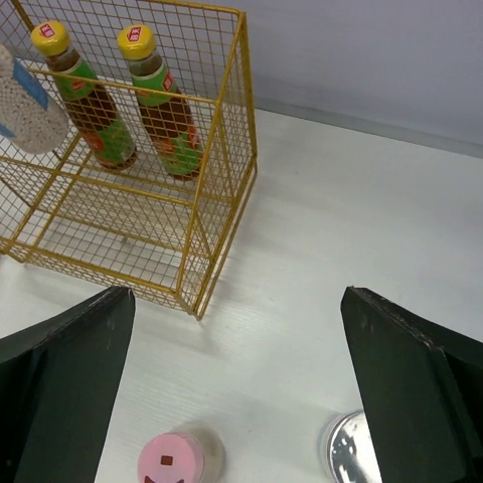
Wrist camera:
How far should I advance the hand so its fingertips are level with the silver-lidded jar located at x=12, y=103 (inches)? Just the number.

8.4

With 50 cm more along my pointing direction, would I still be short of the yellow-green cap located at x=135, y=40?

No.

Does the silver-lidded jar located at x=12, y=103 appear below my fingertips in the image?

No.

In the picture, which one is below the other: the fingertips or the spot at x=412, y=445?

The spot at x=412, y=445.

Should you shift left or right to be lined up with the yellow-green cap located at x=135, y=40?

left

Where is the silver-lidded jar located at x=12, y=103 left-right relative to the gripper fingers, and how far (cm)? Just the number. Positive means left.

+18.5

